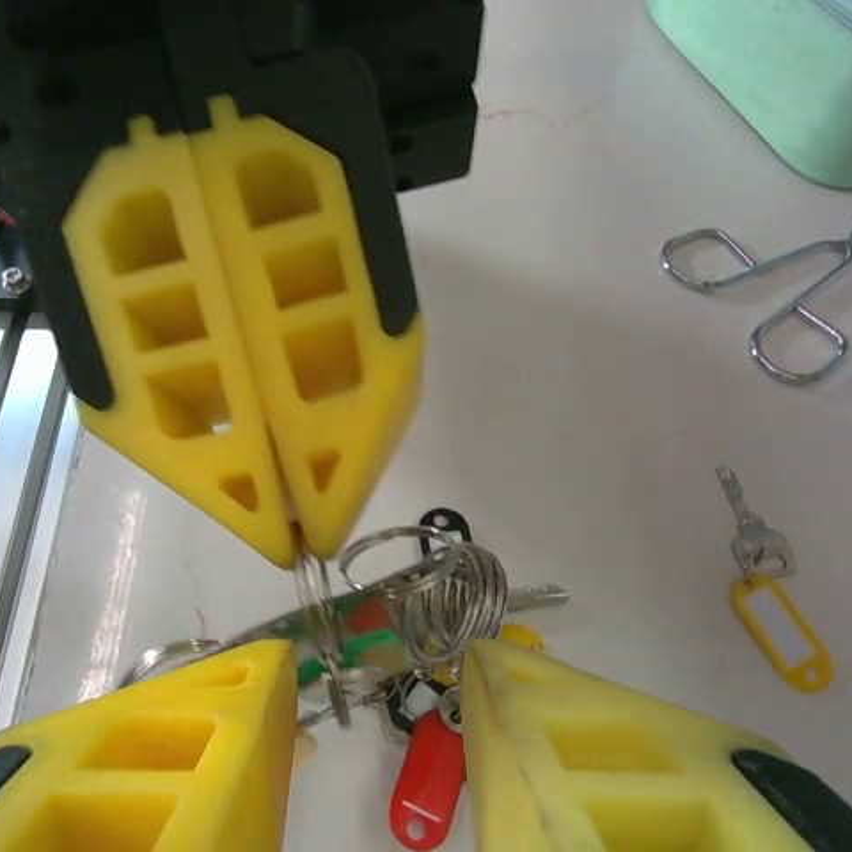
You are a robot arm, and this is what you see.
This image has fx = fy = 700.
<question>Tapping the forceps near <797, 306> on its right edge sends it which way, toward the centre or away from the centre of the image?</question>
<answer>Toward the centre.</answer>
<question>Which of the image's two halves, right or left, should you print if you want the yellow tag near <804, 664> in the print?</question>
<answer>Right.</answer>
